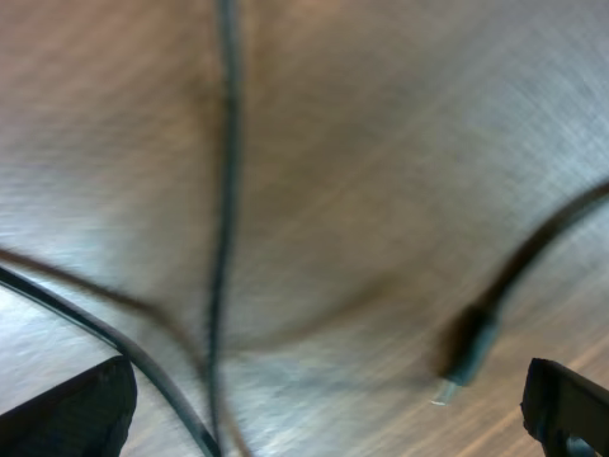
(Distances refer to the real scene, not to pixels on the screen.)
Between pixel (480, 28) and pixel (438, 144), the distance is 3 centimeters.
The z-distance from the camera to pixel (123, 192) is 9 centimeters.
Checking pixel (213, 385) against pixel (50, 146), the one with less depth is pixel (50, 146).
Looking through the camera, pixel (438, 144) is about 10 centimeters away.
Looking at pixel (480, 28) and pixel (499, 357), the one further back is pixel (499, 357).
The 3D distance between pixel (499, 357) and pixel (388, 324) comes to 4 centimeters.
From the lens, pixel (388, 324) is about 11 centimeters away.
